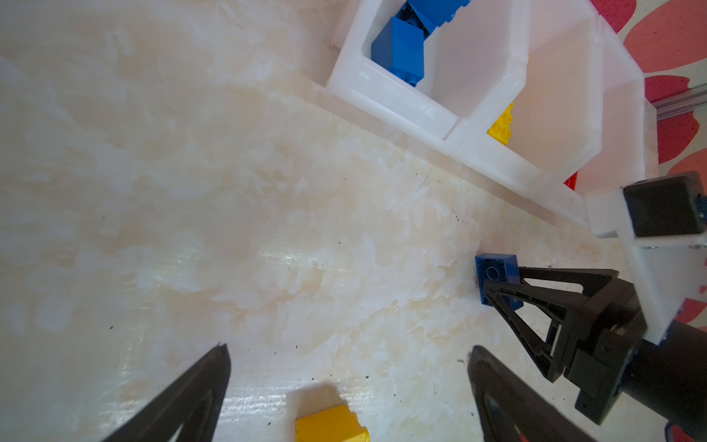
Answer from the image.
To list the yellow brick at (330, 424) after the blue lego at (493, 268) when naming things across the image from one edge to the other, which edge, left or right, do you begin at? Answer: Right.
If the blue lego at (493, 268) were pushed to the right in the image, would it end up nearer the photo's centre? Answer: No.
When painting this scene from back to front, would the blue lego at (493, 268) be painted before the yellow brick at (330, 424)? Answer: Yes.
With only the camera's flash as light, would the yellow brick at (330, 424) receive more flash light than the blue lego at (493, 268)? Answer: Yes.
